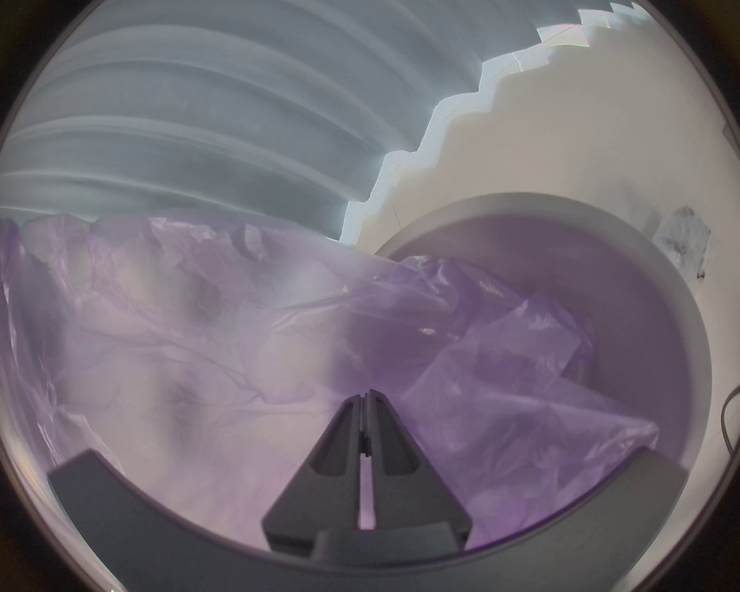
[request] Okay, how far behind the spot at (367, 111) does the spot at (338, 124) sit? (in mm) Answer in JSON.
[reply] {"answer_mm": 69}
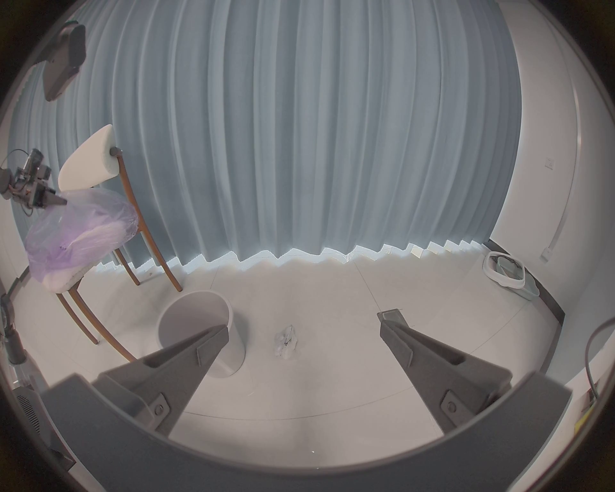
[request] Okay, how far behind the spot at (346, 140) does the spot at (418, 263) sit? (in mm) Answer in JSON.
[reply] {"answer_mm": 357}
